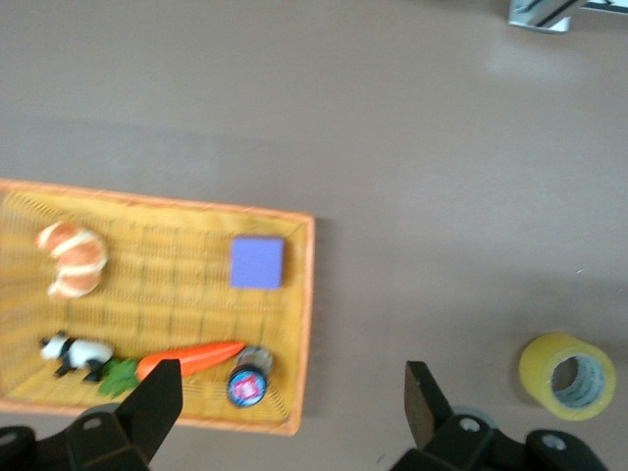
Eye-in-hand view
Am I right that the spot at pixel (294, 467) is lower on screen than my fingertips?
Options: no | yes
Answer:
yes
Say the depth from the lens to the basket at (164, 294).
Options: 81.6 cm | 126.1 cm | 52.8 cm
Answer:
52.8 cm
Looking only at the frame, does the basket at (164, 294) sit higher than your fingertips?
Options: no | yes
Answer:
yes
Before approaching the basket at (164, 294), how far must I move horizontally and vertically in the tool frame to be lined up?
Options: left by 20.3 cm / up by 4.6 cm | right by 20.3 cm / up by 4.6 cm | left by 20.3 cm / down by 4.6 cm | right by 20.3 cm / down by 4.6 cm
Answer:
left by 20.3 cm / down by 4.6 cm
